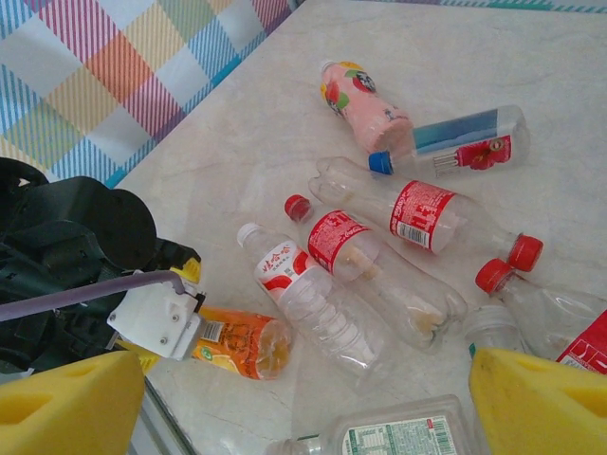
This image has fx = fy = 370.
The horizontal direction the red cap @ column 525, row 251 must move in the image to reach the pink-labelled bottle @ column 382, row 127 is left.
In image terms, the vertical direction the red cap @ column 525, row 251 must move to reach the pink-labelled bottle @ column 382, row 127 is up.
